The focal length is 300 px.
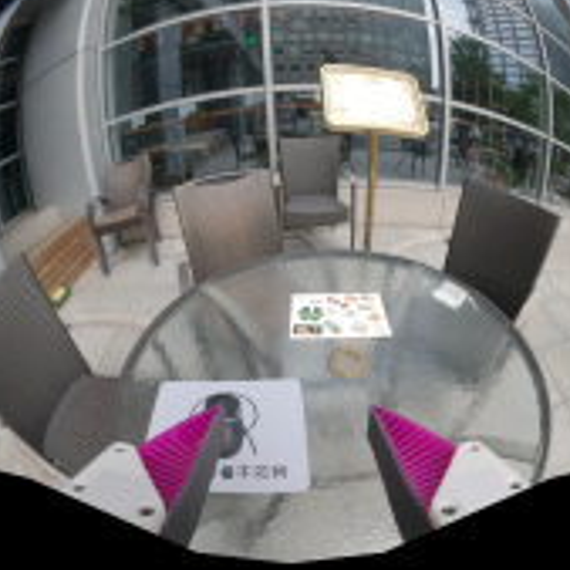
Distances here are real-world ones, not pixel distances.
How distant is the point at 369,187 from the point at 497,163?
2.834 m

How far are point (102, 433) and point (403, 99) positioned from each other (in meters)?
1.681

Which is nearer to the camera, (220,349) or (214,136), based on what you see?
(220,349)

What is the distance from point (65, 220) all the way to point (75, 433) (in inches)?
116.04

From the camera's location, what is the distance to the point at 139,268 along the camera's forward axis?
260.6 centimetres

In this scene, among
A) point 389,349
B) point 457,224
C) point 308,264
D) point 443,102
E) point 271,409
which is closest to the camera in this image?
point 271,409

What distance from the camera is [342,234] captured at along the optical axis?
2.900 metres

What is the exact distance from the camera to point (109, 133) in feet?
8.323

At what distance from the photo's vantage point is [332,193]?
255.8 centimetres

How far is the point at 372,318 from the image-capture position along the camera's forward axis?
63.9 cm

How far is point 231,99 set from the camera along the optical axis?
2550mm

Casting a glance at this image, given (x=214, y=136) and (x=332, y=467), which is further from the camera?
(x=214, y=136)

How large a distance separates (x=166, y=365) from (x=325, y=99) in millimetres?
1069

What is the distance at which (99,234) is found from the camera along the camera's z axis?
7.669 feet

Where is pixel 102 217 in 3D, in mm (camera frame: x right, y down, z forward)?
(-1825, -692, 2493)

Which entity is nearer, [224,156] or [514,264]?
[514,264]

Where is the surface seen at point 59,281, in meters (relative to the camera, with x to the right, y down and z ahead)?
(-2.209, -0.058, 2.242)

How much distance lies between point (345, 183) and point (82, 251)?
2.885m

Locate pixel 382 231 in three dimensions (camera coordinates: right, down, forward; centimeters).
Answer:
(100.8, -56.5, 290.8)

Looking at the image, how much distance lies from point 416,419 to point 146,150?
3583mm

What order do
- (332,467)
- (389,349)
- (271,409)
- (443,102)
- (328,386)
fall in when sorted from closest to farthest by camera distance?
1. (332,467)
2. (271,409)
3. (328,386)
4. (389,349)
5. (443,102)

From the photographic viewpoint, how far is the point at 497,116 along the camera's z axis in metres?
2.170

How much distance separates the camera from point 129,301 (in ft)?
7.024
